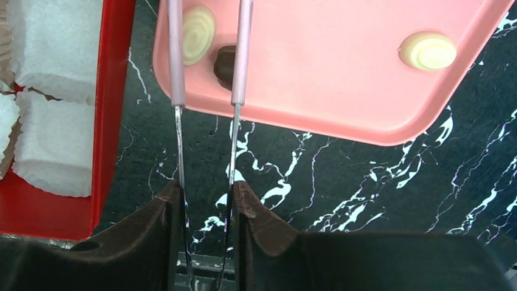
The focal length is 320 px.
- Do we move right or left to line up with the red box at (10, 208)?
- Left.
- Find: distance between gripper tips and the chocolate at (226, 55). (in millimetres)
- 92 mm.
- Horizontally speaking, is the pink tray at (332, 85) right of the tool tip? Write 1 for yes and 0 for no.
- 1
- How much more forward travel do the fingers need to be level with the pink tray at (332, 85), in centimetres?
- 10.7 cm.
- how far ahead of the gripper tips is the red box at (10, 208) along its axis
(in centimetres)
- 3.3 cm.
